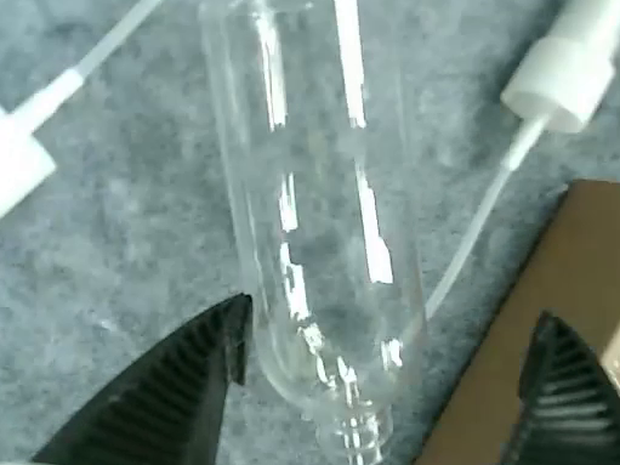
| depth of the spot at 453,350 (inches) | 6.8 |
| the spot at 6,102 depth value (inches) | 4.6 |
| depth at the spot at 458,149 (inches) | 6.1 |
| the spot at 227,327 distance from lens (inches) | 4.5 |
